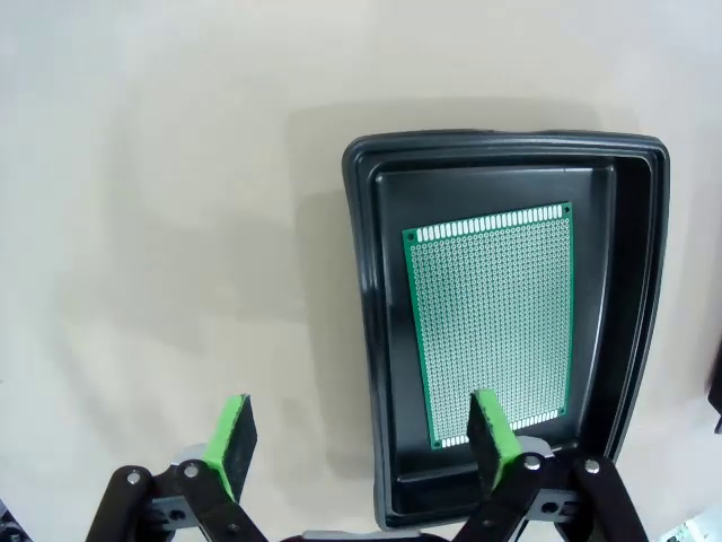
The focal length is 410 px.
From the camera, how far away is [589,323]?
188 millimetres

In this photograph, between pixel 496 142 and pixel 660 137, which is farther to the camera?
pixel 660 137

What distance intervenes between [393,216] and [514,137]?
0.059 m

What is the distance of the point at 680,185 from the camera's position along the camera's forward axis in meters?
0.168

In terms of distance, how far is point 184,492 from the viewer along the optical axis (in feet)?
0.317

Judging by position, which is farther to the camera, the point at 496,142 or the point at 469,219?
the point at 469,219

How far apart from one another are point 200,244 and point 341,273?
0.063 meters

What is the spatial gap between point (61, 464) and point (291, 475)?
0.558 ft

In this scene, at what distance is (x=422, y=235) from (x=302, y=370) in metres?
0.083

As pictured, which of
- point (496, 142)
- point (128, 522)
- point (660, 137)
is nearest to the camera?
point (128, 522)

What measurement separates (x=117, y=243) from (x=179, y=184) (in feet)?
0.139

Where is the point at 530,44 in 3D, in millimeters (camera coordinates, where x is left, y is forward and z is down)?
(-74, 146, -100)

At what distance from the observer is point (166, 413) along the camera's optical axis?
0.633 feet

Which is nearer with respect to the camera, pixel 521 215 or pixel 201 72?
pixel 201 72

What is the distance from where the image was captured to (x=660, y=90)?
5.98 inches

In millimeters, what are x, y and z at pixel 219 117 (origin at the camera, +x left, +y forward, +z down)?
(57, 150, -64)

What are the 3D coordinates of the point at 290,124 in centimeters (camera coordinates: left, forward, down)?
(2.8, 15.3, -6.0)

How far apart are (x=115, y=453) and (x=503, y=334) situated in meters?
0.234

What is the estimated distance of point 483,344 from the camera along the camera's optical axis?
0.187 metres

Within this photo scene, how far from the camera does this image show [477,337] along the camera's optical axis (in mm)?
186

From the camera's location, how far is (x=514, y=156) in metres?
0.149

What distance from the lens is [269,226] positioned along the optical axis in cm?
16.6

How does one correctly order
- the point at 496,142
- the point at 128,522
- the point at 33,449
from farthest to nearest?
the point at 33,449, the point at 496,142, the point at 128,522
